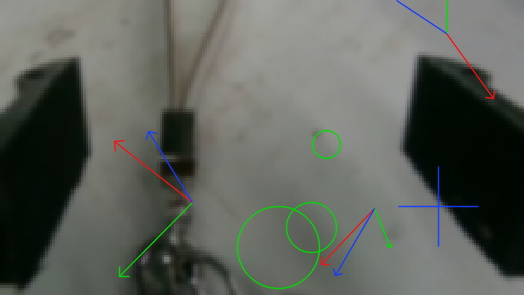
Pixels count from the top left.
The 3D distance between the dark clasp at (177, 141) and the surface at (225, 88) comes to 3.3 cm.
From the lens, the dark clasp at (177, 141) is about 10.5 cm away.
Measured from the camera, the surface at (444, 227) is 12.5 cm away.
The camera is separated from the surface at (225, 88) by 13.3 cm.
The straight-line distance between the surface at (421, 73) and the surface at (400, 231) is 4.2 cm.
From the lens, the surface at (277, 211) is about 12.0 cm away.
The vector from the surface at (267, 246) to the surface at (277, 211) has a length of 1.0 cm.
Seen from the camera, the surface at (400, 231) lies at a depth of 12.3 cm.
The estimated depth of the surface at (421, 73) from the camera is 10.4 cm.
